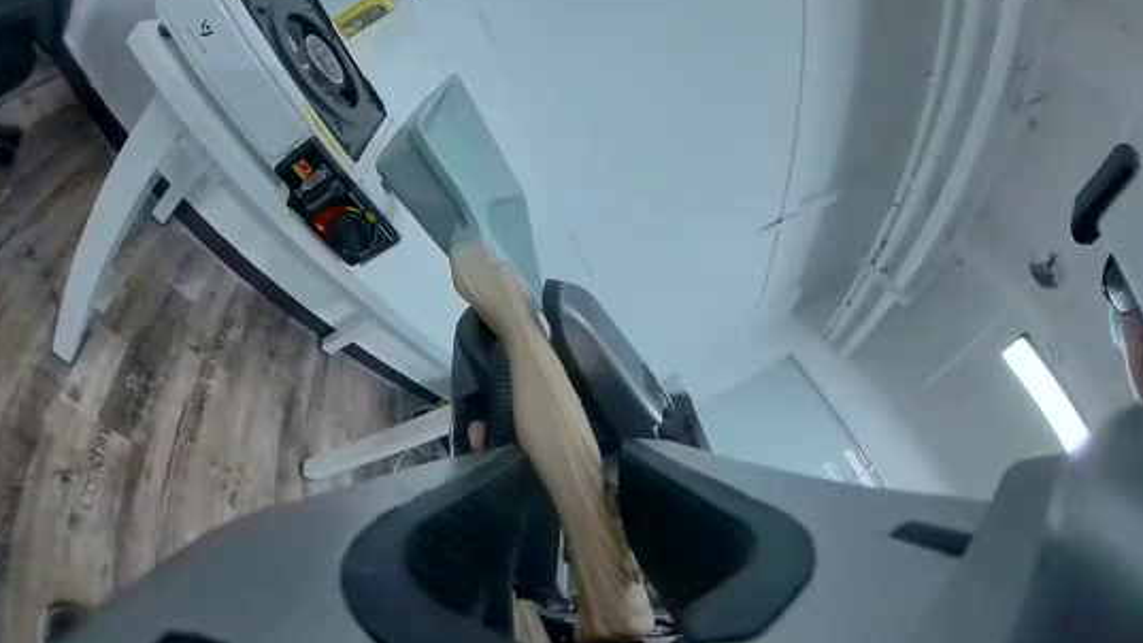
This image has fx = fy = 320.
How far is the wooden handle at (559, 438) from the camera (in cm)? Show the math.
True size ≈ 2.4 cm
Edges: (524, 451), (591, 428)
Apparent size = sqrt((591 - 524)^2 + (451 - 428)^2) = 71 px
Distance = focal length * true size / apparent size = 320 * 2.4 / 71 = 10.8 cm
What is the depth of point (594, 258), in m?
1.323
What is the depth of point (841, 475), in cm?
189.3
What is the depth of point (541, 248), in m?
1.190
